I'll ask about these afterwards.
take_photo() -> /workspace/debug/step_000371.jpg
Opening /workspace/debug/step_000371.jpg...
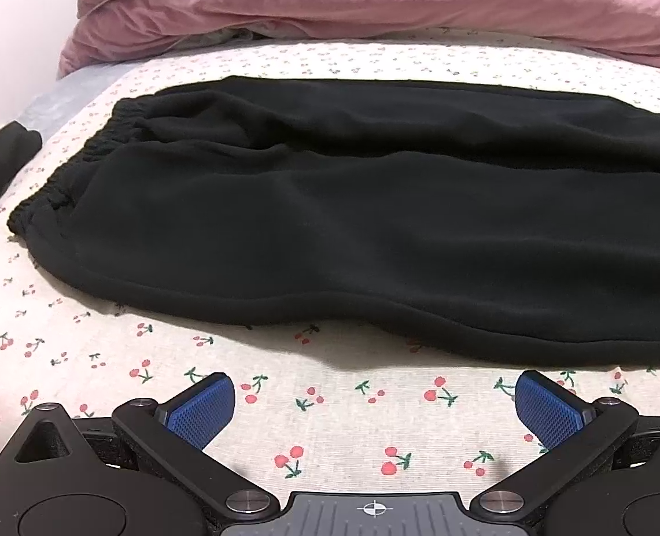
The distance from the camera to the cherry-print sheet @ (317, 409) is 7.5 in.
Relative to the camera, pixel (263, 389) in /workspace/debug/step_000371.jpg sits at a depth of 7.9 in.
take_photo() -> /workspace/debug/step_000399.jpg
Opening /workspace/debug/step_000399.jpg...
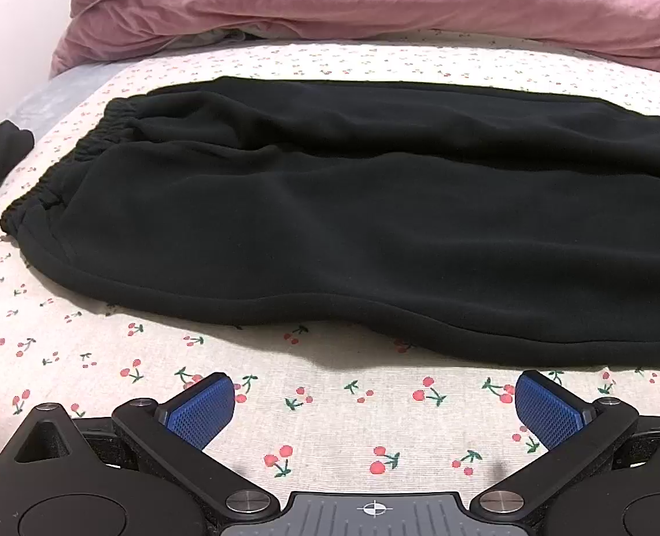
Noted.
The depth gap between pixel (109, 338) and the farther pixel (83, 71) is 17.4 in.
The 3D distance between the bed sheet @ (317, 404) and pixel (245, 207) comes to 5.7 in.
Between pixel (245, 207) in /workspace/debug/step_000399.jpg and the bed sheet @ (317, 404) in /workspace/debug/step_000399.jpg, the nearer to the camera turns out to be the bed sheet @ (317, 404) in /workspace/debug/step_000399.jpg.
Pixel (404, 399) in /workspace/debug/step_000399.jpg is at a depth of 7.5 in.
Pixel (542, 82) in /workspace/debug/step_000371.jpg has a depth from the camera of 18.5 in.
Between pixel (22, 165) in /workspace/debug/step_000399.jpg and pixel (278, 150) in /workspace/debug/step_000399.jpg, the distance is 13.5 in.
